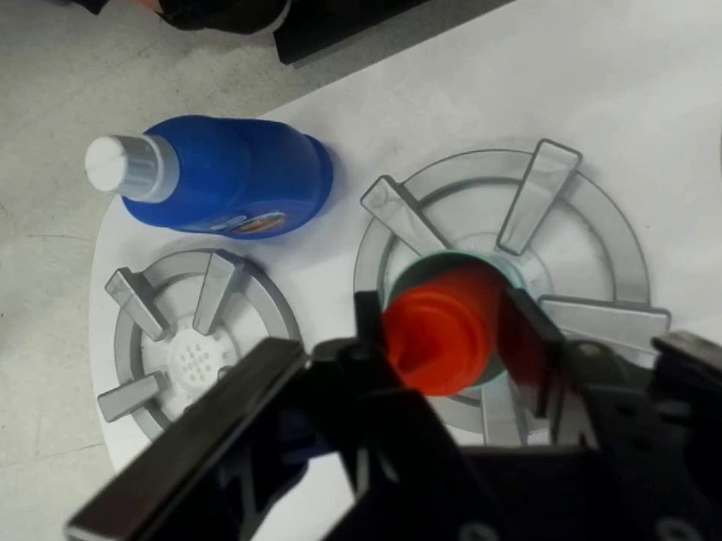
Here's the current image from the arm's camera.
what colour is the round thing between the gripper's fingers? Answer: it's red.
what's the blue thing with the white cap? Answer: it's a plastic bottle.
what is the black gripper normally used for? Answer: grabbing and holding things
depth of the bottle at [434, 346] Answer: About 16.2 cm.
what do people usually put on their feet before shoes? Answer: socks
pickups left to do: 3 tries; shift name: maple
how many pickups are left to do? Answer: 3 tries
